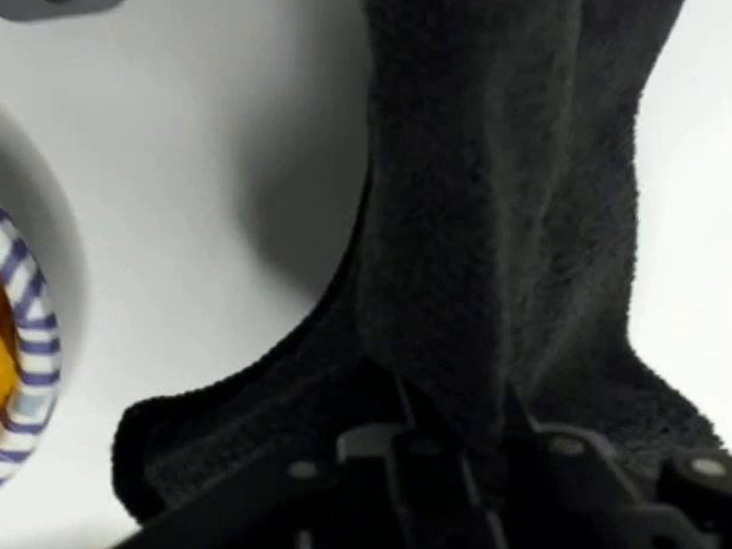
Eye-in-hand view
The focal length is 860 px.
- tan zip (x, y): Not in this picture
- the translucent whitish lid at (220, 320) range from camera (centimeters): Can't see any translucent whitish lid
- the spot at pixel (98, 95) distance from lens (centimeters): 26.5
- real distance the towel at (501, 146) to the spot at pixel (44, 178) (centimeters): 18.1
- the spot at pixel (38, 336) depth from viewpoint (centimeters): 25.6
